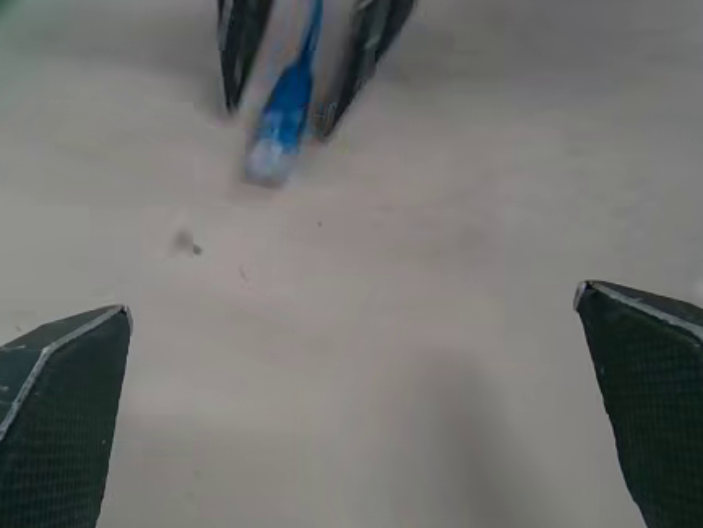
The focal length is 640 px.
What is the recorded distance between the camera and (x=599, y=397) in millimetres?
121

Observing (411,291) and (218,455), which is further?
(411,291)

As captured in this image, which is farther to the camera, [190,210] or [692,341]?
[190,210]

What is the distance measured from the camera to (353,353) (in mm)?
127

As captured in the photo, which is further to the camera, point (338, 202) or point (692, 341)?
point (338, 202)

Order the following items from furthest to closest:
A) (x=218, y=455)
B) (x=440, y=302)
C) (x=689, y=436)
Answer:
(x=440, y=302), (x=218, y=455), (x=689, y=436)

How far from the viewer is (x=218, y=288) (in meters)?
0.135

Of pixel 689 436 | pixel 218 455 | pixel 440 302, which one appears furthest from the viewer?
pixel 440 302

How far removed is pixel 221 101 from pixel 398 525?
12.0 centimetres

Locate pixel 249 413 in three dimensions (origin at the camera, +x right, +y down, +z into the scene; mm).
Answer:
(-19, 27, 115)

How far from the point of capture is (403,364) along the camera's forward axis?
4.97 inches

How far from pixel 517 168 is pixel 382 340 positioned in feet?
0.215

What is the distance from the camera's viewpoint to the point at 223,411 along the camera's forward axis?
4.48 inches

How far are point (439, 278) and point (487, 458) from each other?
0.042 meters

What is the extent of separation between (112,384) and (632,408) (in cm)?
7.1

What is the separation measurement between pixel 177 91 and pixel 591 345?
131mm

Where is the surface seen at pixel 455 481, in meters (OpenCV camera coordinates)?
(0.018, 0.038, 0.112)

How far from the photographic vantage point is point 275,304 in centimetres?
13.4

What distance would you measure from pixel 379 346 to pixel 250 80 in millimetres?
95

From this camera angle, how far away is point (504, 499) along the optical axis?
0.109 m

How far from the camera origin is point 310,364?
12.4cm

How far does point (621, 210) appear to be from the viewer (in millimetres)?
161

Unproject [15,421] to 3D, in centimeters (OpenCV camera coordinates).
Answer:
(-3.4, 1.6, 6.1)
